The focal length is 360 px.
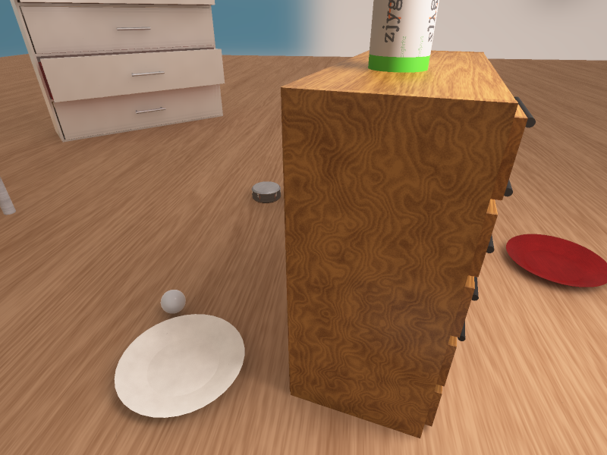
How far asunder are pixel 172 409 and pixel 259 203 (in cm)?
64.5

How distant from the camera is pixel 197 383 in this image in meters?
0.53

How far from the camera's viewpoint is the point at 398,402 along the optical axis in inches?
17.69

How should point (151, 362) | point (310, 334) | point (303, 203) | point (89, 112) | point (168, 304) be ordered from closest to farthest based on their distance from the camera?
point (303, 203)
point (310, 334)
point (151, 362)
point (168, 304)
point (89, 112)

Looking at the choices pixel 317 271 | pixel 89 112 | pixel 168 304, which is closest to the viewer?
pixel 317 271

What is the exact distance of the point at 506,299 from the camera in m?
0.70

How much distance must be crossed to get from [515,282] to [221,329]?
1.931ft

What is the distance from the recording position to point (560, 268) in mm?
776

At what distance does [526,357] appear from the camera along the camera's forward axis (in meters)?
0.58

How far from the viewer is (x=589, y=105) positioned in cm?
215.9

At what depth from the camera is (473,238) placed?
12.38 inches

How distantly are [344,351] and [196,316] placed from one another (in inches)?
12.05

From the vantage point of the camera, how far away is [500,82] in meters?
0.34

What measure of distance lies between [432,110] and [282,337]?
0.46 m

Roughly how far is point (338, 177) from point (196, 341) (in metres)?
0.41

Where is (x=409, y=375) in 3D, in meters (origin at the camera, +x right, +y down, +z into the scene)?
(0.123, 0.172, 0.421)

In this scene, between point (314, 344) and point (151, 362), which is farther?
point (151, 362)

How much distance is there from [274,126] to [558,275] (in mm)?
1351

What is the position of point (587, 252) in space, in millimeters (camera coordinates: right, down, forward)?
(626, 56, 799)

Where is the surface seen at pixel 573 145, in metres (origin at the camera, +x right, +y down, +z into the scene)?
(1.119, -0.339, 1.504)

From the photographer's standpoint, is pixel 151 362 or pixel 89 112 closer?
pixel 151 362

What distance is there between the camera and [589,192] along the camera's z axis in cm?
111.5

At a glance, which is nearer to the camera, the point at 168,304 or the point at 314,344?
the point at 314,344
